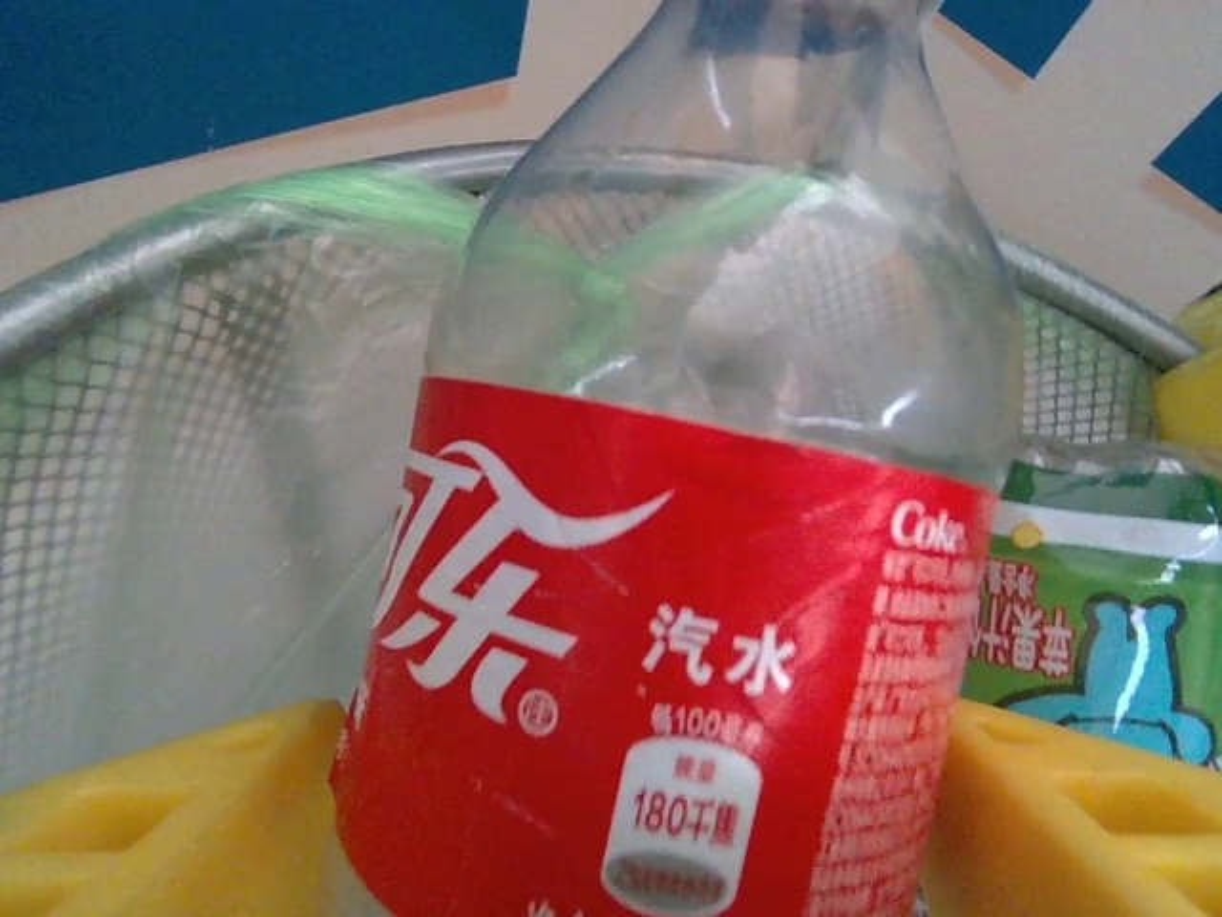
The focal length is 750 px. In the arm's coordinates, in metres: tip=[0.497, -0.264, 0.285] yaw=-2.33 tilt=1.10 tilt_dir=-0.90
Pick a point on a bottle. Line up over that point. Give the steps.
Bottle: pixel (669, 631)
Going straight down, the gripper lands at: (624, 737)
Gap right in the picture: about -0.006 m, ignoring height (the point only appears right of the landing spot because of the viewpoint)
Gap up in the picture: about -0.003 m
Picture right, in the arm's axes = (cos(yaw), sin(yaw)) = (cos(-2.33), sin(-2.33)) = (-0.688, -0.725)
Picture up, in the arm's axes = (-sin(yaw), cos(yaw)) = (0.725, -0.688)
Move = gap right * picture right + gap up * picture up = -0.006 * (-0.688, -0.725) + (-0.003) * (0.725, -0.688) = (0.002, 0.006) m
New position = tip + move = (0.497, -0.264) + (0.002, 0.006) = (0.499, -0.258) m
Distance to move = sqrt(0.002^2 + 0.006^2) = 0.006 m
Lined up to begin with (within 0.02 m)? 0.006 < 0.02, so yes
